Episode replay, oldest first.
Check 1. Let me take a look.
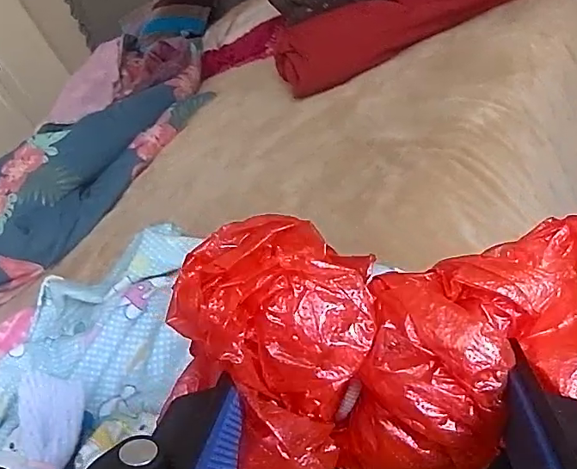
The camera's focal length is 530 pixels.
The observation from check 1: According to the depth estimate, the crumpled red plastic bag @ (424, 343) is 0.102 meters from the camera.
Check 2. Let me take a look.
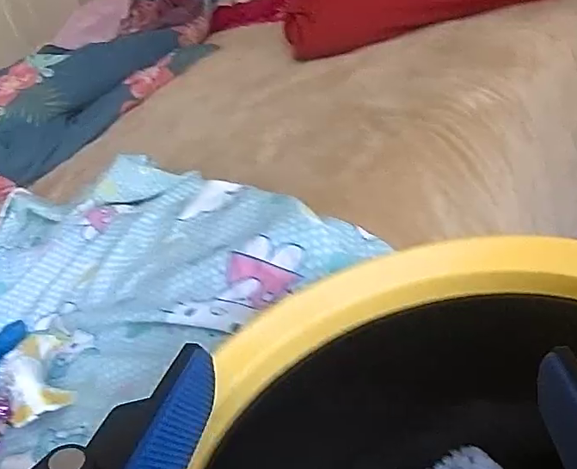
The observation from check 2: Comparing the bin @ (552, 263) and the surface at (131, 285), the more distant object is the surface at (131, 285).
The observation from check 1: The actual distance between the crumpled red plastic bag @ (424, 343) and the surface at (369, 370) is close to 0.013 meters.
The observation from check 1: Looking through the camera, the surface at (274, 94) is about 0.899 meters away.
